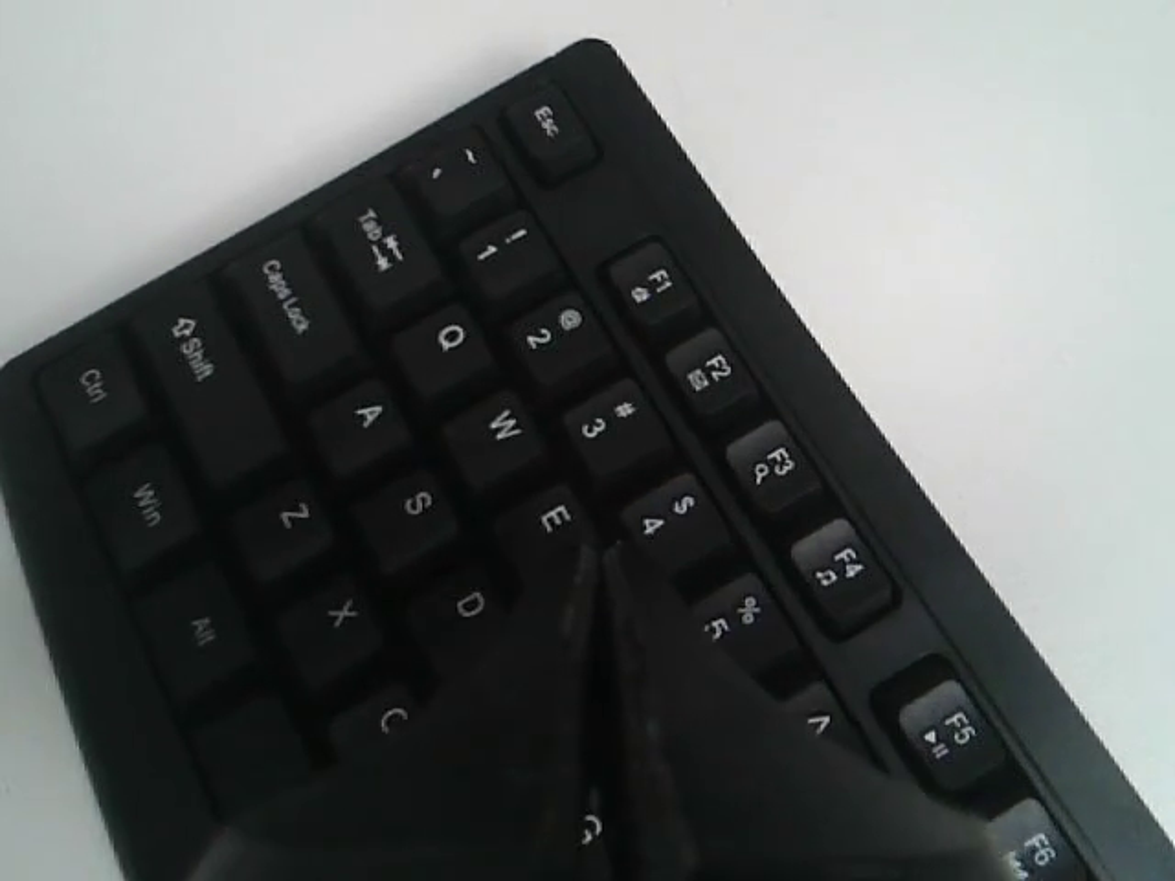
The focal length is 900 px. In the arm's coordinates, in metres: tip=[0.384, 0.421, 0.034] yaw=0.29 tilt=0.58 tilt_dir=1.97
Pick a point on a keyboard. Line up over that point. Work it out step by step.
Keyboard: at (503, 347)
Going straight down, the gripper lands at: (602, 649)
Offset right in the picture ≈ -0.018 m
Offset up in the picture ≈ 0.050 m
Picture right, in the arm's axes = (cos(yaw), sin(yaw)) = (cos(0.29), sin(0.29)) = (0.958, 0.286)
Picture up, in the arm's axes = (-sin(yaw), cos(yaw)) = (-0.286, 0.958)
Move = offset right × picture right + offset up × picture up = -0.018 × (0.958, 0.286) + 0.050 × (-0.286, 0.958) = (-0.032, 0.043) m
Goal = tip + move = (0.384, 0.421) + (-0.032, 0.043) = (0.352, 0.464) m
Distance to move = √((-0.032)² + 0.043²) = 0.054 m
Lined up before moving (within 0.02 m)? 0.054 ≥ 0.02, so no
